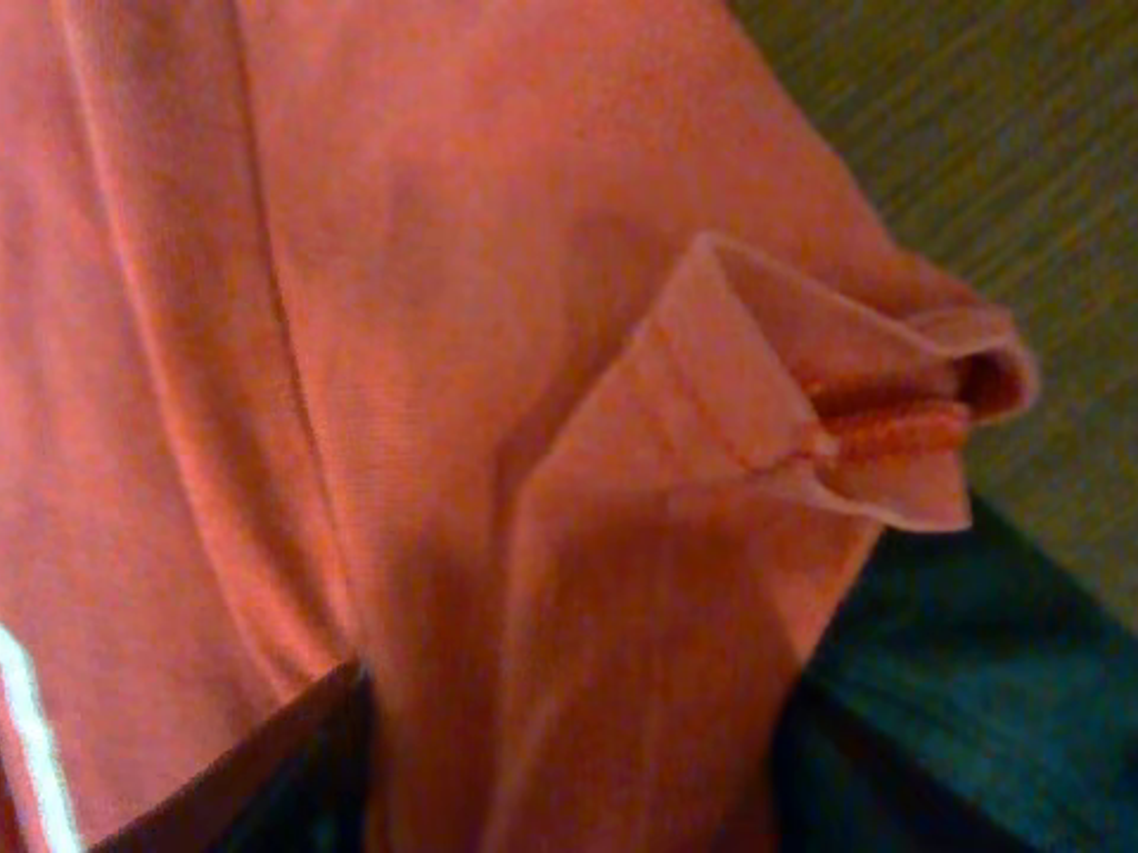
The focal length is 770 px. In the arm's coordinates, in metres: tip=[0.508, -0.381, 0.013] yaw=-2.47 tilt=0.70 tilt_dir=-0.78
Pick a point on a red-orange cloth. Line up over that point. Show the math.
Red-orange cloth: at (392, 340)
Spot straight below the gripper: (565, 706)
Gap right in the picture: about -0.020 m
Gap up in the picture: about 0.044 m
Picture right, in the arm's axes = (cos(yaw), sin(yaw)) = (cos(-2.47), sin(-2.47)) = (-0.783, -0.622)
Picture up, in the arm's axes = (-sin(yaw), cos(yaw)) = (0.622, -0.783)
Move = gap right * picture right + gap up * picture up = -0.020 * (-0.783, -0.622) + 0.044 * (0.622, -0.783) = (0.043, -0.022) m
New position = tip + move = (0.508, -0.381) + (0.043, -0.022) = (0.551, -0.403) m
Length of the move = sqrt(0.043^2 + (-0.022)^2) = 0.048 m
Lined up before moving (within 0.02 m)? 0.048 >= 0.02, so no
